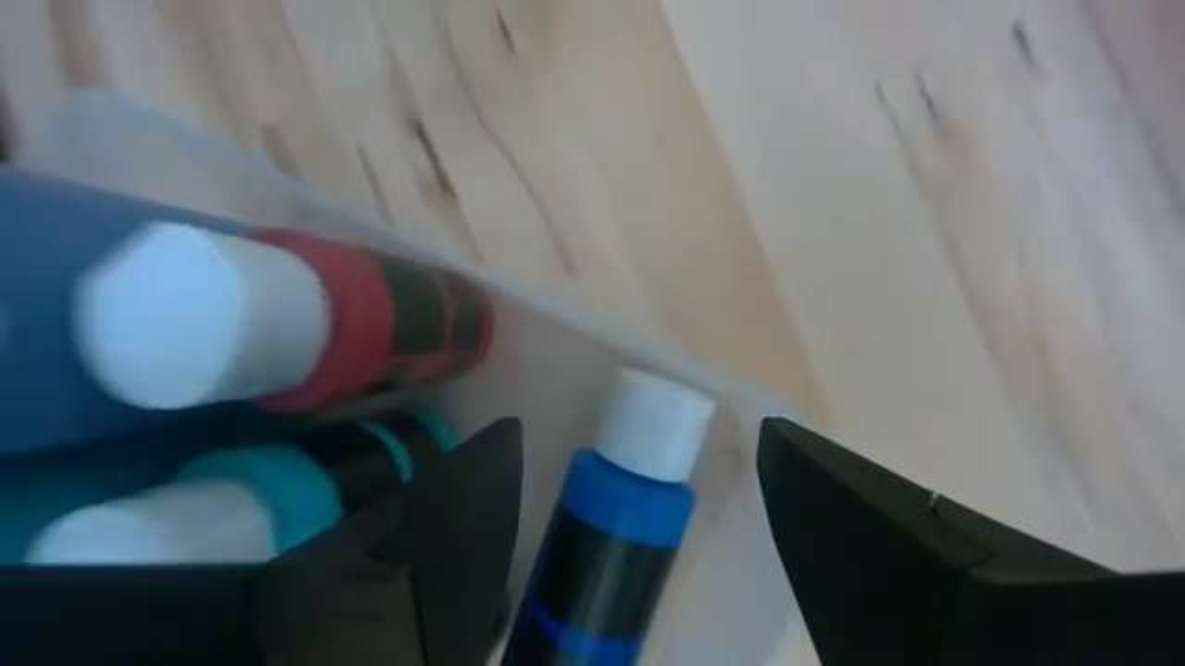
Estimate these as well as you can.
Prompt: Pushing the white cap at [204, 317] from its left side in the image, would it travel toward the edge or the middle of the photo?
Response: the middle

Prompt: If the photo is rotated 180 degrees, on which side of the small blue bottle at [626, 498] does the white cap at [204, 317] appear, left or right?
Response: right

